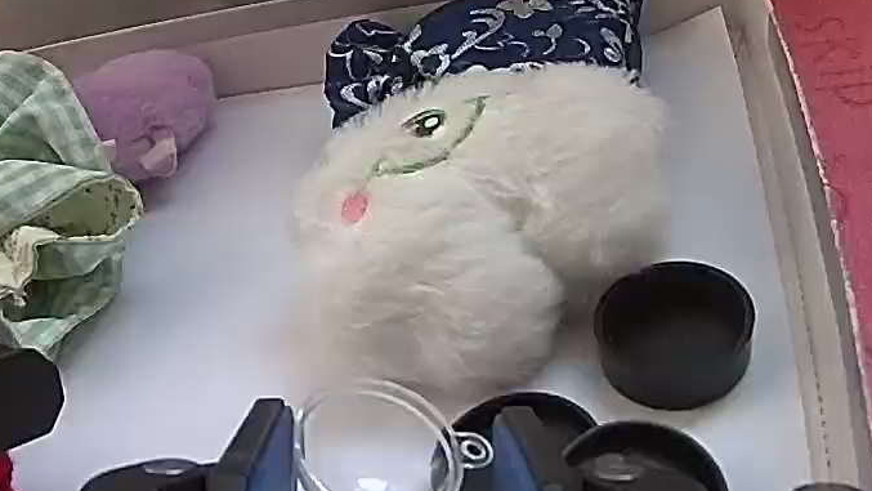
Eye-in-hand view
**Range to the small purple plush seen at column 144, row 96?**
29.8 cm

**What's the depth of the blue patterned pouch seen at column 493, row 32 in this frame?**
26.3 cm

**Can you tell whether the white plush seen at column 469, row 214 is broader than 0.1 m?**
no

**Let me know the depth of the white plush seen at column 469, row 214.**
19.9 cm

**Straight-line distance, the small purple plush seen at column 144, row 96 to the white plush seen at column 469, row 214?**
14.1 cm

